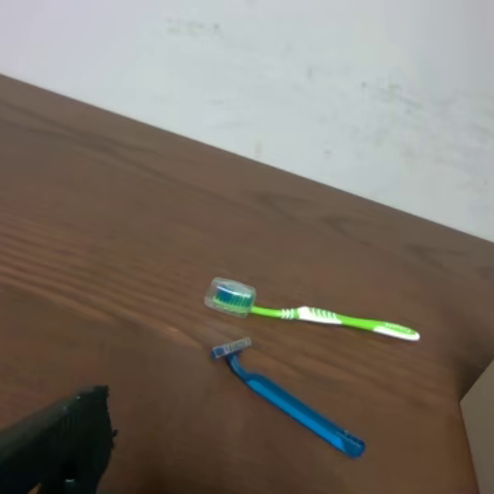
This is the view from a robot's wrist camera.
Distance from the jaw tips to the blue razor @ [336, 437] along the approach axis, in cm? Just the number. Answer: 12.9
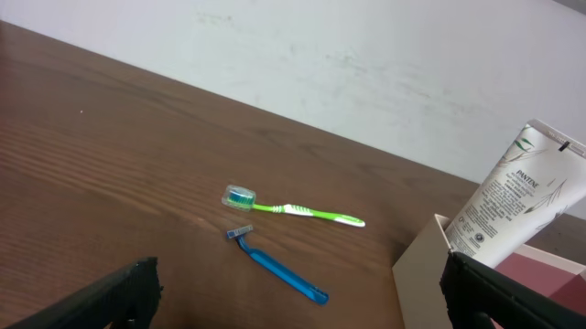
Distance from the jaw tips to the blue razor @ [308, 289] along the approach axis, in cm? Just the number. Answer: 12.9
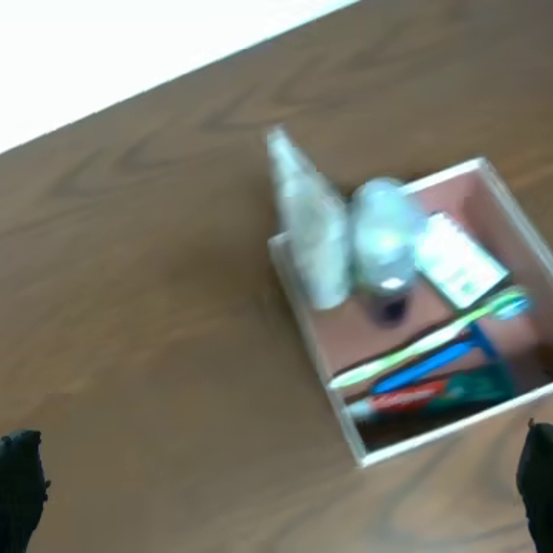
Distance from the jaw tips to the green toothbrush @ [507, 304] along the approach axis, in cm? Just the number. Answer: 30.5
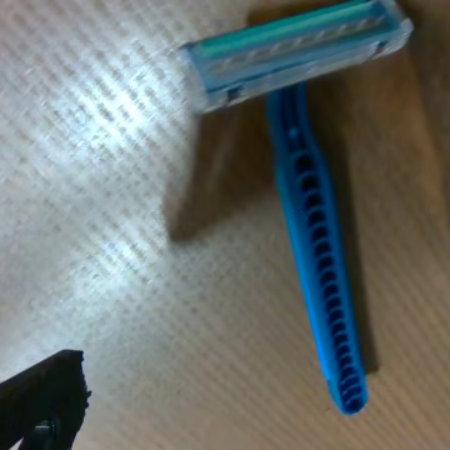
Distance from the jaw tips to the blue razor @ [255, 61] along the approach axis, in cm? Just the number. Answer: 1.0
